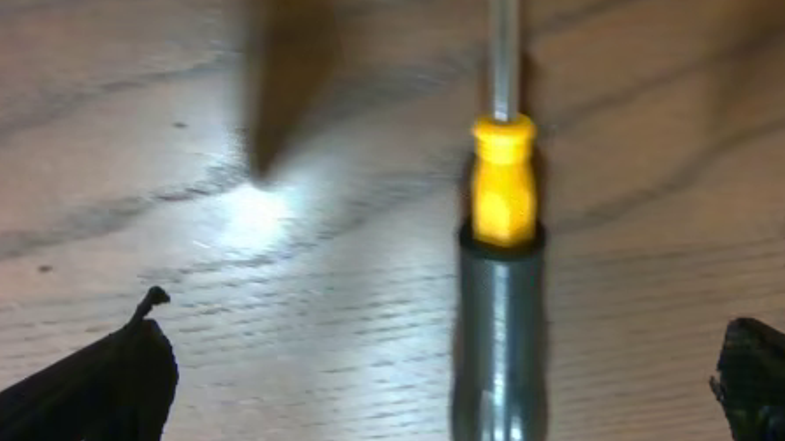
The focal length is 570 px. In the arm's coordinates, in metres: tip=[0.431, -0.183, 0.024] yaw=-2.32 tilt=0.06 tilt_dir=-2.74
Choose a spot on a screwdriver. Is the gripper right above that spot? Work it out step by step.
Screwdriver: pixel (499, 220)
Where the gripper would land: (432, 249)
Error right in the image ~ 0.012 m
Error up in the image ~ 0.017 m
Image right, in the arm's axes = (cos(yaw), sin(yaw)) = (cos(-2.32), sin(-2.32)) = (-0.681, -0.732)
Image up, in the arm's axes = (-sin(yaw), cos(yaw)) = (0.732, -0.681)
Move = error right * image right + error up * image up = 0.012 * (-0.681, -0.732) + 0.017 * (0.732, -0.681) = (0.004, -0.020) m
New position = tip + move = (0.431, -0.183) + (0.004, -0.020) = (0.435, -0.203) m
Length of the move = sqrt(0.004**2 + (-0.020)**2) = 0.02040 m
Lined up (within 0.02 m)? 0.02040 >= 0.02, so no
